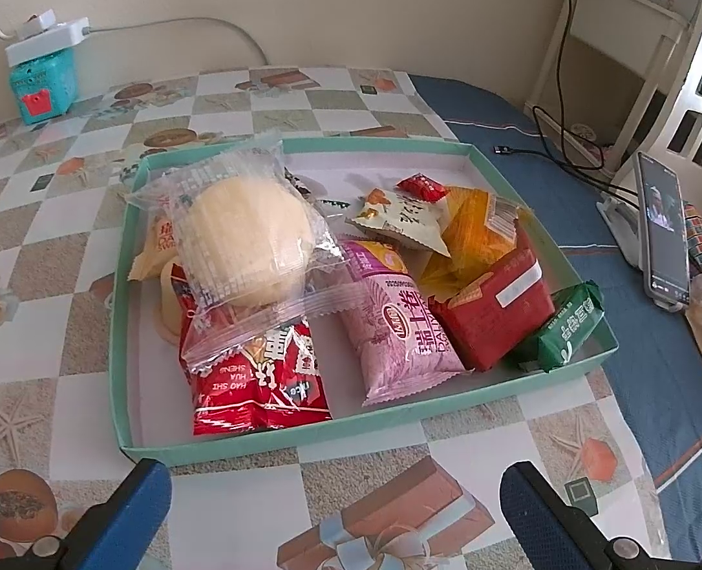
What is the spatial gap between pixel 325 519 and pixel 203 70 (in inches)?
22.11

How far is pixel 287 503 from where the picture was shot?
0.159m

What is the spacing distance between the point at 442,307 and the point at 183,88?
0.440 metres

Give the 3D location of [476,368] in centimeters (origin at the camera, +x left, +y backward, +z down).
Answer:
(-6.9, -20.5, 4.4)

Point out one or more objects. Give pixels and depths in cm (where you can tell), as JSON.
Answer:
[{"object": "shallow teal tray", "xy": [260, 447], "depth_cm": 16.5}, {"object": "red box-shaped pack", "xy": [496, 304], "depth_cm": 20.3}, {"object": "green pack", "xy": [571, 326], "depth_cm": 20.3}, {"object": "red packet", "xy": [260, 388], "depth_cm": 15.6}, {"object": "stand", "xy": [624, 232], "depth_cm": 37.6}, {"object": "clear bag", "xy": [248, 242]}]

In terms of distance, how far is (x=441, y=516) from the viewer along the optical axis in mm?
164

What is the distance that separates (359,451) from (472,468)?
0.062 metres

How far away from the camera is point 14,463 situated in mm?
139

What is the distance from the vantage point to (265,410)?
6.18 inches

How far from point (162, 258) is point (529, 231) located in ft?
0.879

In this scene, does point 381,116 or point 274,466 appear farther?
point 381,116

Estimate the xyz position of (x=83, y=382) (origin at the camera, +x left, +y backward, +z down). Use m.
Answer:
(0.148, -0.179, 0.049)

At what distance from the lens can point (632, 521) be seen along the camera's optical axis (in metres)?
0.168

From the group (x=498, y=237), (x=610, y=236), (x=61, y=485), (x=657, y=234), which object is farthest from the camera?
(x=610, y=236)

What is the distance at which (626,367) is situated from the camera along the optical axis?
9.90 inches

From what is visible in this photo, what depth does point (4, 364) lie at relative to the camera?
0.173m

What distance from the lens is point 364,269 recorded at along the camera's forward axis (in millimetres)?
207

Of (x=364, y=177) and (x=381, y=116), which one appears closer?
(x=364, y=177)
